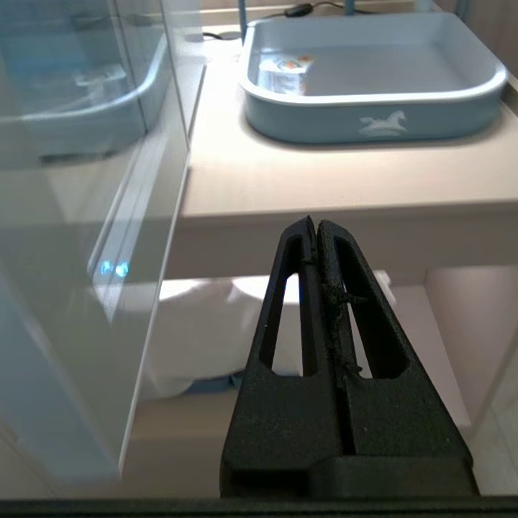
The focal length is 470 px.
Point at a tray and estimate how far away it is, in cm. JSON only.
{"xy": [401, 81], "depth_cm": 71.0}
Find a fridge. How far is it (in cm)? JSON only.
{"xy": [5, 105], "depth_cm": 17.0}
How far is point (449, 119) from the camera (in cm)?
55.6
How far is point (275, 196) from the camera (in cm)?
50.3
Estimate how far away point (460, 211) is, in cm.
48.5
